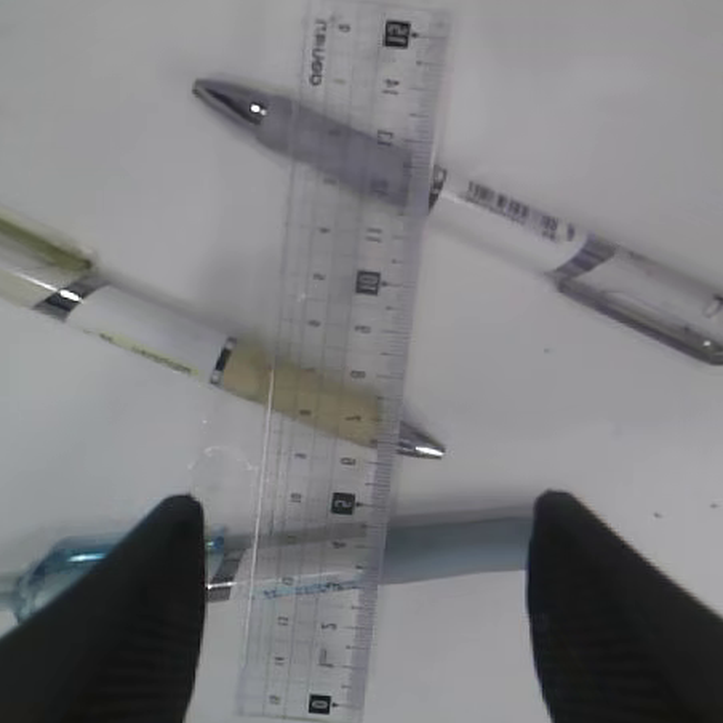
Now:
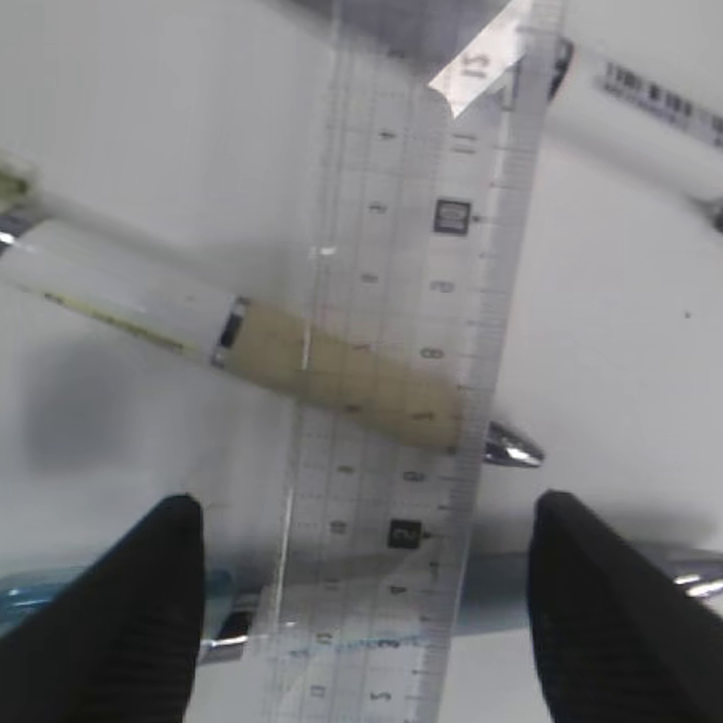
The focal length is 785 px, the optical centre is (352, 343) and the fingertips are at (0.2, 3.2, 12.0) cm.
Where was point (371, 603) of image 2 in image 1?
[321, 555]
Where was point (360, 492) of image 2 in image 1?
[311, 473]
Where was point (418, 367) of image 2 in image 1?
[349, 384]
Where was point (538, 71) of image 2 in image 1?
[419, 190]
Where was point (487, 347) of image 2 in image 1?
[395, 370]
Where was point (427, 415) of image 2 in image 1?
[356, 417]
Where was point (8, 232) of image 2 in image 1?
[78, 294]
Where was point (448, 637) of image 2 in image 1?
[376, 581]
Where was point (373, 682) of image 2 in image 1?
[323, 615]
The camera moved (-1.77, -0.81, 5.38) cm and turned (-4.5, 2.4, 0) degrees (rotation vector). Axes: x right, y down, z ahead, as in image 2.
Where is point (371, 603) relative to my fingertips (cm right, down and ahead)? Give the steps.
Match in image 1: (321, 555)
Lens distortion: small
Without the rotation = (321, 555) rotated by (4.5, -2.4, 0) degrees = (289, 491)
Disparity in y = 491 - 603 = -112 px
Pixels from centre = 491 - 343 = 148 px
Depth = (focal length * move down - pixels from centre * move ahead) / disparity = (785 * (-0.81) - 148 * 5.38) / (-112) = (-635.85 - 796.24) / (-112) = -1432.09 / (-112) = 12.8 cm
Right of the camera = (x - centre x) * depth / focal length = (371 - 352) * 12.8 / 785 = 0.3 cm
Down from the camera = (y - centre y) * depth / focal length = (603 - 343) * 12.8 / 785 = 4.2 cm
Offset = (right, down, depth) - fingertips = (0.3, 4.2, 12.8) - (0.2, 3.2, 12.0) = (0.1, 1.0, 0.8) cm
Between the fingers? maybe
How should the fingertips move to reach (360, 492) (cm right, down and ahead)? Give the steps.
Match in image 1: (311, 473)
Lens distortion: small
Without the rotation = (311, 473) rotated by (4.5, -2.4, 0) degrees = (278, 411)
Disparity in x = 278 - 360 = -82 px
Pixels from centre = 278 - 352 = -74 px
Depth = (focal length * move right - pixels from centre * move ahead) / disparity = (785 * (-1.77) - (-74) * 5.38) / (-82) = (-1389.45 - (-398.12)) / (-82) = -991.33 / (-82) = 12.1 cm
Right of the camera = (x - centre x) * depth / focal length = (360 - 352) * 12.1 / 785 = 0.1 cm
Down from the camera = (y - centre y) * depth / focal length = (492 - 343) * 12.1 / 785 = 2.3 cm
Offset = (right, down, depth) - fingertips = (0.1, 2.3, 12.1) - (0.2, 3.2, 12.0) = (-0.1, -0.9, 0.1) cm
Between the fingers? yes
